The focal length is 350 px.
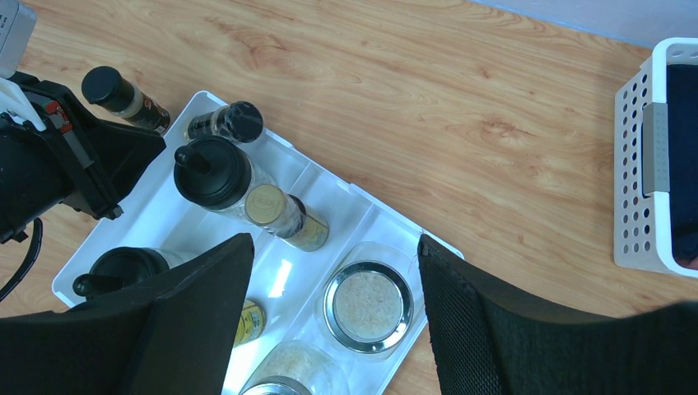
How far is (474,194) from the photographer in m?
0.385

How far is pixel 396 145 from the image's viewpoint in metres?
0.407

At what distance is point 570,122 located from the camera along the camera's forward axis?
0.390 metres

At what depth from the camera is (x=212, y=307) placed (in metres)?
0.109

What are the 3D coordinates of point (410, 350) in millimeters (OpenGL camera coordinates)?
(65, -157, -357)

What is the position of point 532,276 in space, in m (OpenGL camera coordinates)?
(0.191, -0.083, -0.360)

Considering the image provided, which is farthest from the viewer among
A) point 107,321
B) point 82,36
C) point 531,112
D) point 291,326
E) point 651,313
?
point 82,36

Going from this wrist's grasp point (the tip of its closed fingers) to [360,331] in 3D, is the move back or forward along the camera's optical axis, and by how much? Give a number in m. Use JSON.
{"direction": "forward", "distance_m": 0.116}

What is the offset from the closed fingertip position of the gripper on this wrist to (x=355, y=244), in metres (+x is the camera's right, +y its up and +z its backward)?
(0.016, -0.034, -0.233)

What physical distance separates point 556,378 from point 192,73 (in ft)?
1.649

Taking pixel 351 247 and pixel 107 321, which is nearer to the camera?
pixel 107 321

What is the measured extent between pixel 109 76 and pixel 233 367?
0.319 metres

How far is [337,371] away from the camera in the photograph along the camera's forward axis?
0.330 meters

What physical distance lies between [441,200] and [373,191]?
0.075 meters

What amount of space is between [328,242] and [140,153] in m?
0.200

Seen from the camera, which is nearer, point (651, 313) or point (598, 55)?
point (651, 313)

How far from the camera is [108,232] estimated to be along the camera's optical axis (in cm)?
39.6

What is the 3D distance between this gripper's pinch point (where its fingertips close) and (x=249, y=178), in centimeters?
18.6

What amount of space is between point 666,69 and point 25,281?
727 mm

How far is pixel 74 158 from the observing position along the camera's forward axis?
0.231 meters

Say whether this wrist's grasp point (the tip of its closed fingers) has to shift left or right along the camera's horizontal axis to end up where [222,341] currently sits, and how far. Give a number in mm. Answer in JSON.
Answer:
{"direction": "left", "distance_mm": 35}

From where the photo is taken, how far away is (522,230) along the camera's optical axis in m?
0.371

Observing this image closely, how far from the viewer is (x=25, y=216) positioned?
0.727ft

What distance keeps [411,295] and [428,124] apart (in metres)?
0.215

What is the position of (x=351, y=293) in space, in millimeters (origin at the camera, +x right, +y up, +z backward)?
(5, -75, -271)

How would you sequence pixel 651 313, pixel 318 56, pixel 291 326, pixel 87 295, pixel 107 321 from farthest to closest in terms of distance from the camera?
1. pixel 318 56
2. pixel 291 326
3. pixel 87 295
4. pixel 107 321
5. pixel 651 313

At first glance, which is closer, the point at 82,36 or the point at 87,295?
the point at 87,295
